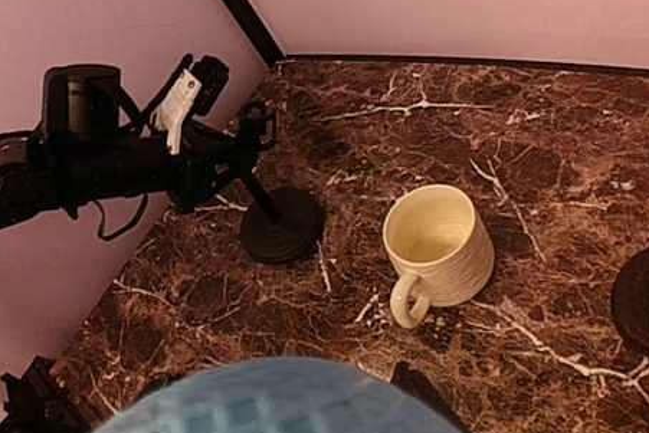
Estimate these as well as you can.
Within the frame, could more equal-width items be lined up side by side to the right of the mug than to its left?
no
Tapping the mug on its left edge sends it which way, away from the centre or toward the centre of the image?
away from the centre
